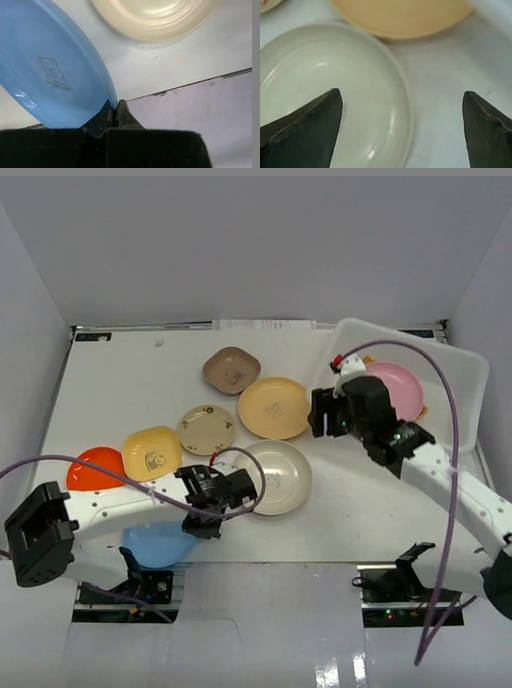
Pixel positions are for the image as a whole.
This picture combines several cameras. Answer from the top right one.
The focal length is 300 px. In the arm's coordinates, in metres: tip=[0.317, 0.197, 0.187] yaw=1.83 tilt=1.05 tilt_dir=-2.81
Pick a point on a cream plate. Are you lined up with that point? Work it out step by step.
Cream plate: at (364, 115)
Going straight down, the gripper lands at: (429, 106)
Offset right in the picture ≈ -0.069 m
Offset up in the picture ≈ -0.009 m
Picture right, in the arm's axes = (cos(yaw), sin(yaw)) = (cos(1.83), sin(1.83)) = (-0.256, 0.967)
Picture up, in the arm's axes = (-sin(yaw), cos(yaw)) = (-0.967, -0.256)
Move = offset right × picture right + offset up × picture up = -0.069 × (-0.256, 0.967) + (-0.009) × (-0.967, -0.256) = (0.026, -0.064) m
Target = tip + move = (0.317, 0.197) + (0.026, -0.064) = (0.343, 0.133) m
Distance to move = √(0.026² + (-0.064)²) = 0.069 m
Lined up (within 0.02 m)? 0.069 ≥ 0.02, so no
